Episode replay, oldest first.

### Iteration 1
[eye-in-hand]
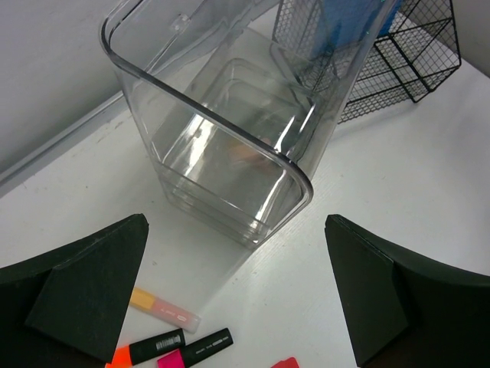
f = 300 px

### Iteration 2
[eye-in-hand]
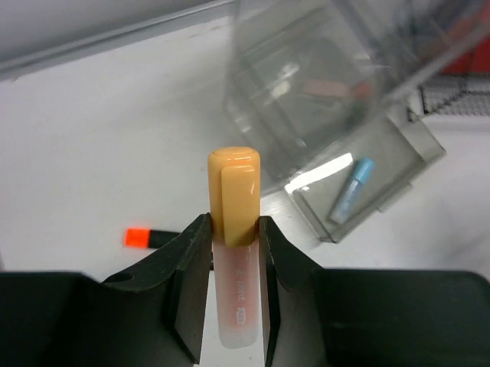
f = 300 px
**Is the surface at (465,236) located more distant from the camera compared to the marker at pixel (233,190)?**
Yes

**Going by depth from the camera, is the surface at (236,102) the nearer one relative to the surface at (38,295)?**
No

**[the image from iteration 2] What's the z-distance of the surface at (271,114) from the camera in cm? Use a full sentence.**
The surface at (271,114) has a depth from the camera of 48.8 centimetres.

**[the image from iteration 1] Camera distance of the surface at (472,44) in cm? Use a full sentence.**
The z-distance from the camera to the surface at (472,44) is 71.5 centimetres.

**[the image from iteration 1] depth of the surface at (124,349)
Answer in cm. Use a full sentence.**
The distance between the lens and the surface at (124,349) is 39.8 centimetres.

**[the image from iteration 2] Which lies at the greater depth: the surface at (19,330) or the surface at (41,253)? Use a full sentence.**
Between the surface at (41,253) and the surface at (19,330), the one that lies farther from the camera is the surface at (41,253).

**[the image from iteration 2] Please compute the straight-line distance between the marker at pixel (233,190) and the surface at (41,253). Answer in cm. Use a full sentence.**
Measured in 3D, the distance from the marker at pixel (233,190) to the surface at (41,253) is 41.3 centimetres.

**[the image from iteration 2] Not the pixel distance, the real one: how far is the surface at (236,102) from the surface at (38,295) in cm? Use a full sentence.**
The direct distance between the surface at (236,102) and the surface at (38,295) works out to 48.0 centimetres.

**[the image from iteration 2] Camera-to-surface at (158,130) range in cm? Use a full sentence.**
The estimated depth of the surface at (158,130) from the camera is 46.6 centimetres.

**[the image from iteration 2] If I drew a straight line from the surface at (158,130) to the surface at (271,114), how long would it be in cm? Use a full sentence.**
The surface at (158,130) and the surface at (271,114) sit about 18.2 centimetres from each other.

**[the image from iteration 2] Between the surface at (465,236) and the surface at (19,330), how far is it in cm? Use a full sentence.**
The real-world distance between the surface at (19,330) and the surface at (465,236) is approximately 60.6 centimetres.

